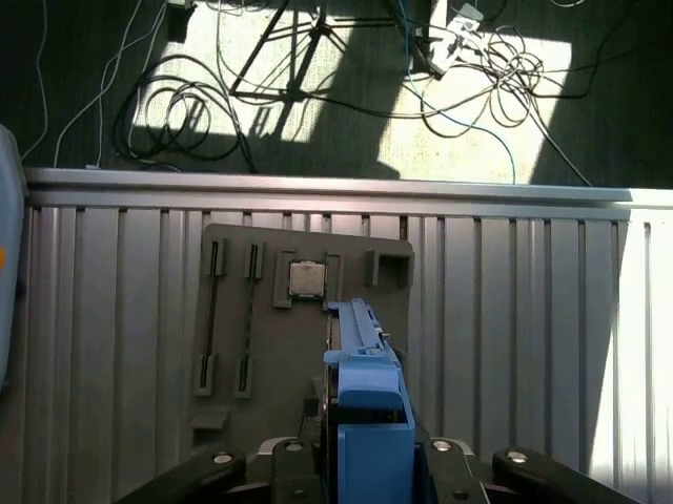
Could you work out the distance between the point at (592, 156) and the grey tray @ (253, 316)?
1.402 m
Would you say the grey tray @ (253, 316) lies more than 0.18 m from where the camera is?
yes
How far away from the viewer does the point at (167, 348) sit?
0.405 m
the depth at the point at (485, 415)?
0.434 m
